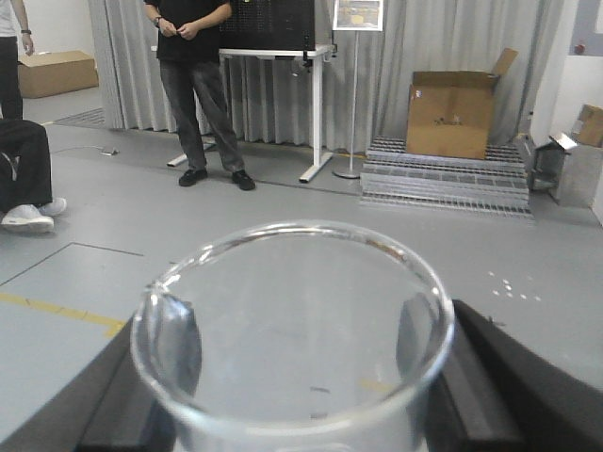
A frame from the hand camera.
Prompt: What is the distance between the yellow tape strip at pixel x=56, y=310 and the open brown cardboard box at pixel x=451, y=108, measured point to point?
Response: About 2.35 meters apart.

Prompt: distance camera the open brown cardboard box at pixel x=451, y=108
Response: It's about 2.83 meters away.

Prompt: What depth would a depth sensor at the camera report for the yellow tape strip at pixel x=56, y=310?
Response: The depth is 1.82 meters.

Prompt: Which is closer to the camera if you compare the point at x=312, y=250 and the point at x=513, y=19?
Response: It looks like the point at x=312, y=250 is nearer.

